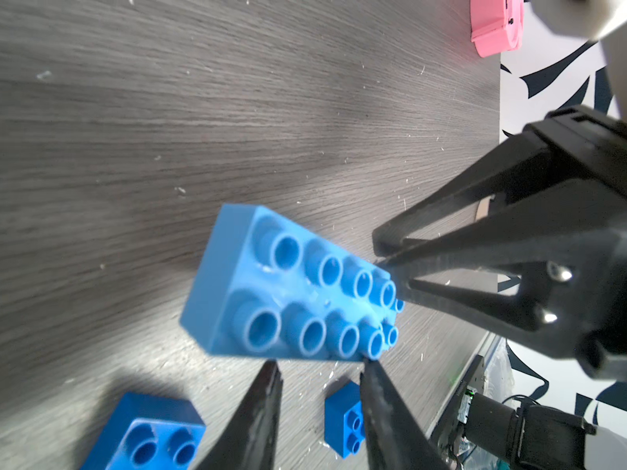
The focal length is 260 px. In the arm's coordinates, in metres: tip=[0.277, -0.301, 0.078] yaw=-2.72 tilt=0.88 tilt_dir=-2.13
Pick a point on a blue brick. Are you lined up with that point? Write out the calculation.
Blue brick: at (153, 431)
Where the gripper would land if it went straight down: (234, 326)
Gap right in the picture ≈ -0.041 m
Gap up in the picture ≈ -0.022 m
Picture right, in the arm's axes = (cos(yaw), sin(yaw)) = (cos(-2.72), sin(-2.72)) = (-0.912, -0.409)
Picture up, in the arm's axes = (-sin(yaw), cos(yaw)) = (0.409, -0.912)
Move = gap right * picture right + gap up * picture up = -0.041 * (-0.912, -0.409) + (-0.022) * (0.409, -0.912) = (0.028, 0.037) m
New position = tip + move = (0.277, -0.301) + (0.028, 0.037) = (0.305, -0.264) m
Distance to move = sqrt(0.028^2 + 0.037^2) = 0.046 m
Lined up (within 0.02 m)? 0.046 >= 0.02, so no
